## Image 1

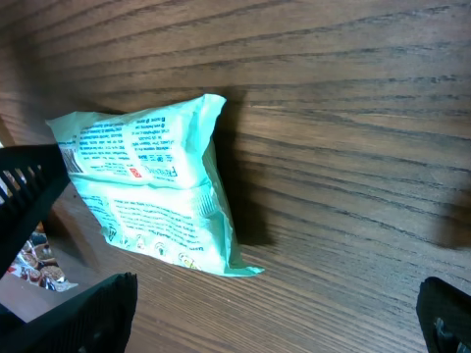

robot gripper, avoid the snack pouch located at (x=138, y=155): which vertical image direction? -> down
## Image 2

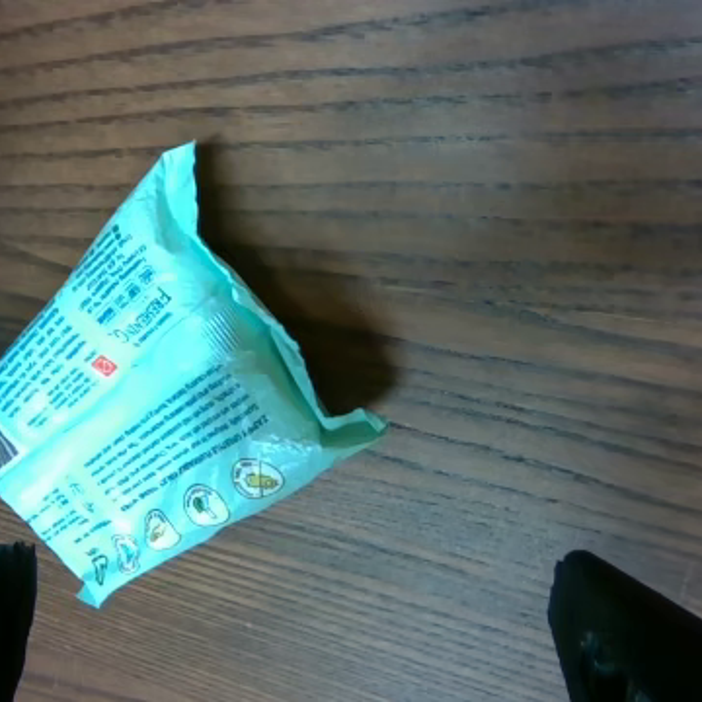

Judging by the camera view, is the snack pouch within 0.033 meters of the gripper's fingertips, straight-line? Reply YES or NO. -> NO.
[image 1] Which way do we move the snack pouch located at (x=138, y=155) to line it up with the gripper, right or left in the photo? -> right
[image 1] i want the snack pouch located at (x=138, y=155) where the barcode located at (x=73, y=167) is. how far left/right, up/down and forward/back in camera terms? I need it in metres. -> left by 0.05, down by 0.00, forward by 0.04
